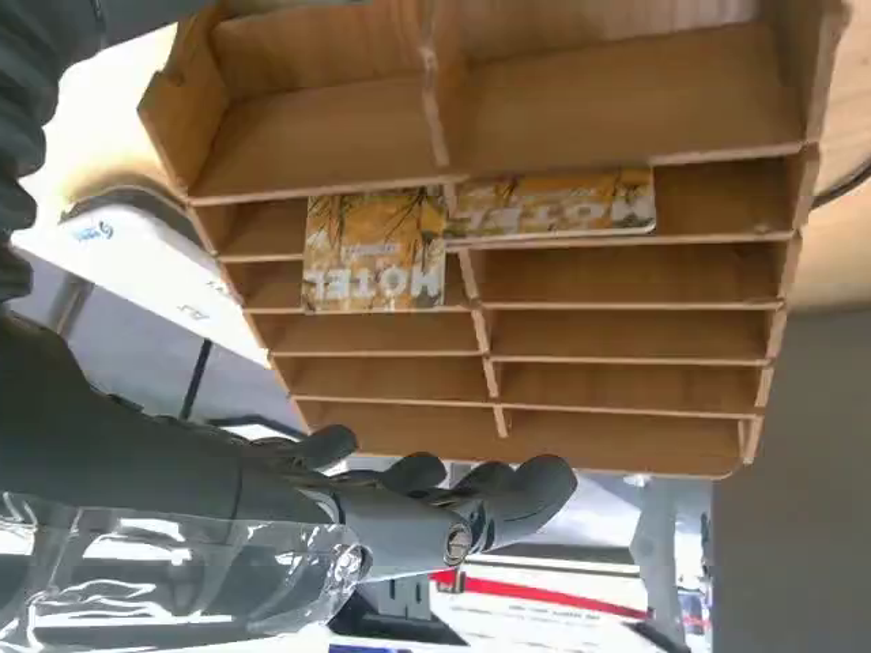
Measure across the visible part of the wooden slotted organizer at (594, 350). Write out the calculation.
Actual span ≈ 20.7 cm
Opposite edges: (204, 238), (799, 238)
Apparent span = 799 − 204 = 595 px
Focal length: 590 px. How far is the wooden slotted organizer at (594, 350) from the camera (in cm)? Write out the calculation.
Depth = focal length × actual span ÷ apparent span = 590 × 20.7 ÷ 595 = 20.5 cm
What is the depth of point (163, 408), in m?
3.424
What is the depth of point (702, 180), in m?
0.194
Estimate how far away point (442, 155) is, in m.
0.187
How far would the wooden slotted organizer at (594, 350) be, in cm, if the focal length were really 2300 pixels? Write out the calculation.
Depth = focal length × actual span ÷ apparent span = 2300 × 20.7 ÷ 595 = 80.0 cm
